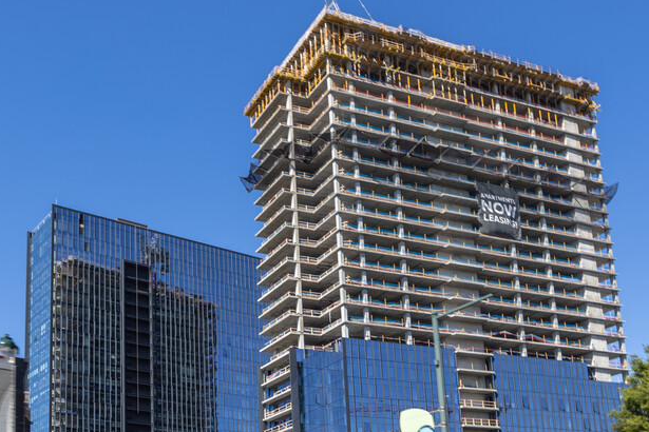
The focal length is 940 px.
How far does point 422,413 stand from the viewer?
28.1m

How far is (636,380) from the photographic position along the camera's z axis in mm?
46421

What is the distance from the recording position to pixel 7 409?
1466cm

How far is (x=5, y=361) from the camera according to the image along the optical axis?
48.6ft

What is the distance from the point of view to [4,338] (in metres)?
15.7
